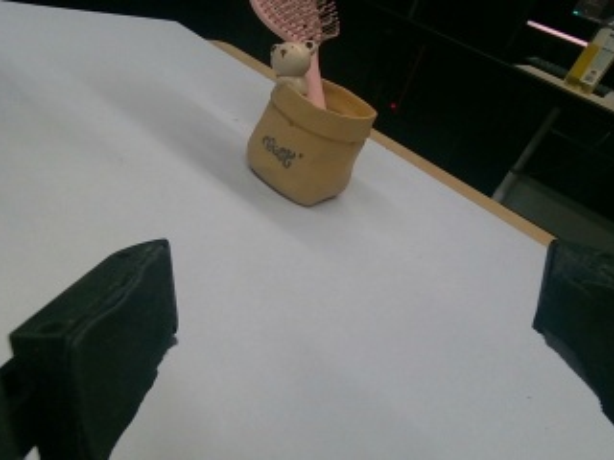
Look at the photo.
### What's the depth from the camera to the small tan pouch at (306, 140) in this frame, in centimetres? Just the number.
29.2

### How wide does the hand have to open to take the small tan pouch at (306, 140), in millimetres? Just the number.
75

